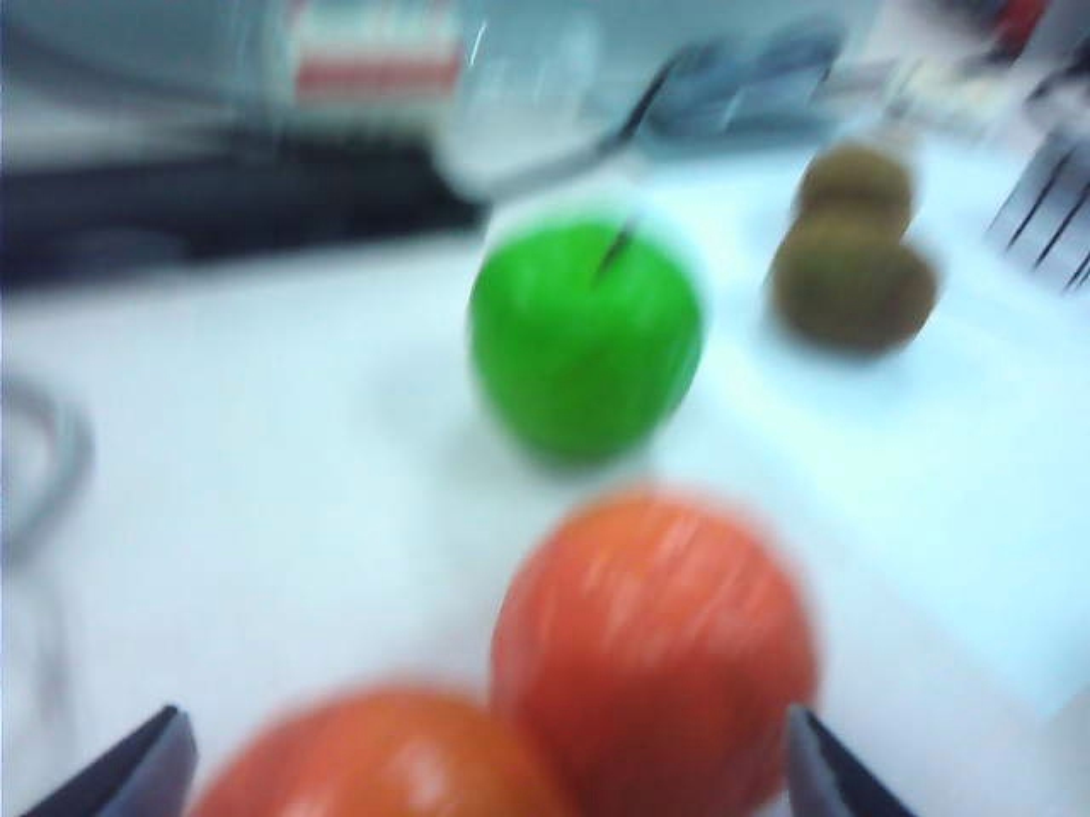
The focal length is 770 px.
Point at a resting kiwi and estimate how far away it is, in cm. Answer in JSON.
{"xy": [857, 290], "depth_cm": 31.5}
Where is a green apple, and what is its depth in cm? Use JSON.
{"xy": [585, 307], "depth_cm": 22.9}
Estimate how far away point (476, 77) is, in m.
0.426
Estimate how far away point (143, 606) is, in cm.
21.9
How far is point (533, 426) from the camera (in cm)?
24.9
